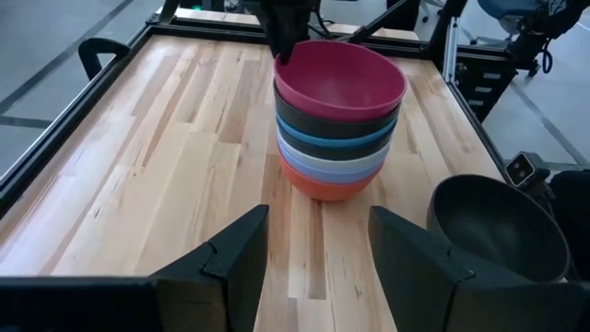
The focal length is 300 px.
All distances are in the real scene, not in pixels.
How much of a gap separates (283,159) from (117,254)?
0.758ft

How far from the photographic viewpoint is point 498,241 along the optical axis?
38.2 centimetres

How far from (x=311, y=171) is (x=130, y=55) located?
1.801 ft

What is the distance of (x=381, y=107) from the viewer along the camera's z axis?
0.974 feet

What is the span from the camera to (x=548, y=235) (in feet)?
1.14

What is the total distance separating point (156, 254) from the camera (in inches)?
14.18

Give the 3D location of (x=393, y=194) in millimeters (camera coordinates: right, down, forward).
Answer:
(149, 39, 461)

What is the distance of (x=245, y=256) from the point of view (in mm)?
76

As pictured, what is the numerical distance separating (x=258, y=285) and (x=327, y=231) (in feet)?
1.05

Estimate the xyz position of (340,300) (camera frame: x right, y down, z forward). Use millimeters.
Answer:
(50, 152, 343)

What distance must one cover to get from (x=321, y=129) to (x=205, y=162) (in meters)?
0.24

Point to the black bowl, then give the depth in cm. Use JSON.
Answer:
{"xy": [304, 117], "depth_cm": 30.8}

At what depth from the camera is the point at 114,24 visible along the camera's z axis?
8.777ft

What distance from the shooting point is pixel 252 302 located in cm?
8.4

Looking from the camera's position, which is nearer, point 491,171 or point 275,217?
point 275,217

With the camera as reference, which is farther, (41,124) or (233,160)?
(41,124)

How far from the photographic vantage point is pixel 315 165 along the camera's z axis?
346 mm

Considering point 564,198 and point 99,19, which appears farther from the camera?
point 99,19
